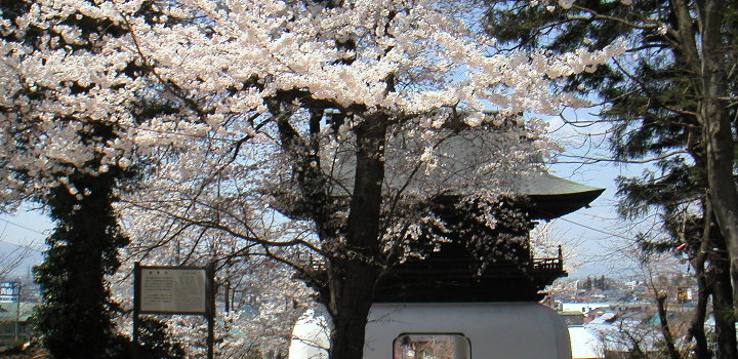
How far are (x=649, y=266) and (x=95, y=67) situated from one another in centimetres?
1071

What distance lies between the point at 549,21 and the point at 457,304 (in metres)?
6.04

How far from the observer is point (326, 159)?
8.30 m

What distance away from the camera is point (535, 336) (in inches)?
490

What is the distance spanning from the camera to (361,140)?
707cm

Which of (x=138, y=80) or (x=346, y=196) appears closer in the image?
(x=138, y=80)

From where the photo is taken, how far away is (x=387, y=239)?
9000 mm

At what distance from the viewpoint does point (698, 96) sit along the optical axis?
18.0ft

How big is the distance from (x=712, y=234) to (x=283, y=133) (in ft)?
19.0

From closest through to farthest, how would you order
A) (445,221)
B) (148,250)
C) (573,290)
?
1. (148,250)
2. (445,221)
3. (573,290)

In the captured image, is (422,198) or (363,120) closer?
(363,120)

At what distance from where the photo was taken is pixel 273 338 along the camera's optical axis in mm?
14789

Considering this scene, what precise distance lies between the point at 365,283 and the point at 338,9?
266cm

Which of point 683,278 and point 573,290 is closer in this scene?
point 683,278

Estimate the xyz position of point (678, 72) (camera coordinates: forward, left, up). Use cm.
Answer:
(777, -321, 111)

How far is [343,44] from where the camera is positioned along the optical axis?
7512mm

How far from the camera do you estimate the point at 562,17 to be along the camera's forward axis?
7.91m

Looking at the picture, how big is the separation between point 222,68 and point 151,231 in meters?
4.28

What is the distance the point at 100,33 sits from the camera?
6660mm

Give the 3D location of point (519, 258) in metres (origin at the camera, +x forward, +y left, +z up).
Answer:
(12.07, -2.43, -1.28)

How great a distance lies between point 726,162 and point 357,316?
355 centimetres

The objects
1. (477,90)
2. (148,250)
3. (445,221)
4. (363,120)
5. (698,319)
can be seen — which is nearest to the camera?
(477,90)

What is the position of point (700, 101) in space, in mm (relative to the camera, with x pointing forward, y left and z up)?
(6410, -2847, 673)
